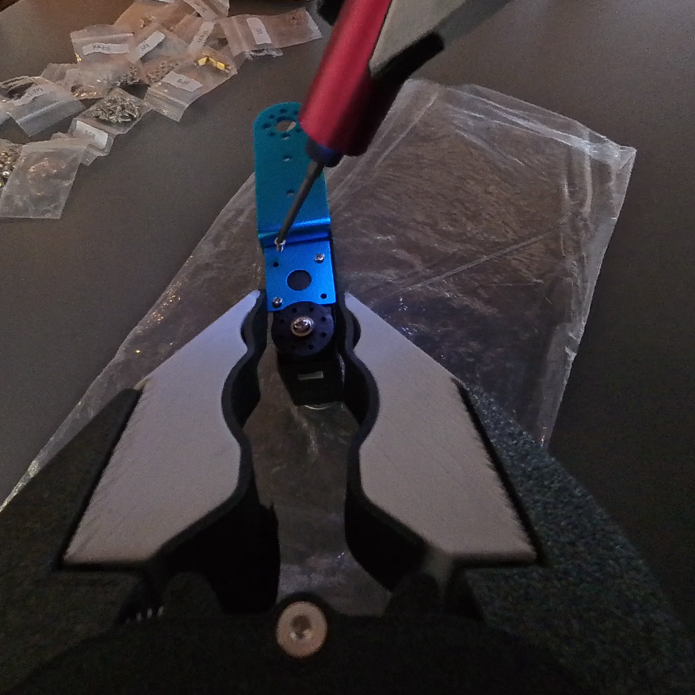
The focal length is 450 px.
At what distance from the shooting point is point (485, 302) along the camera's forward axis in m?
0.196

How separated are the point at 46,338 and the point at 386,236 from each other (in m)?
0.168

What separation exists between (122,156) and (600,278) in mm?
259

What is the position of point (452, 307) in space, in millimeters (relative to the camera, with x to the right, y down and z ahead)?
(43, -18, 196)

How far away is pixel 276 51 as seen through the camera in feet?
0.939

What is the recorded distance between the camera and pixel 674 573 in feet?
0.494

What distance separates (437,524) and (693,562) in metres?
0.131

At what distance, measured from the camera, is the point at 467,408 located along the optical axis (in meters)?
0.092

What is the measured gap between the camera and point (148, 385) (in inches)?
3.60

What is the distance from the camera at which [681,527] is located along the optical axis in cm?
15.6

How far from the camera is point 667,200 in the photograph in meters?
0.216

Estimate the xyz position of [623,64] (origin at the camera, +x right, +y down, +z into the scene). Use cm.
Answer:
(15.1, -15.7, 26.0)

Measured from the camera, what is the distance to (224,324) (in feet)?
0.370

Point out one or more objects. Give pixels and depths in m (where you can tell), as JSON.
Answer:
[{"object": "clear plastic bag", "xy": [466, 214]}, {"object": "small screw", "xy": [281, 245], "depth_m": 0.146}, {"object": "round black horn", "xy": [303, 331], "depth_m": 0.134}, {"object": "black servo", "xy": [313, 376], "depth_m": 0.142}, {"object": "blue metal bracket", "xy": [290, 204]}]
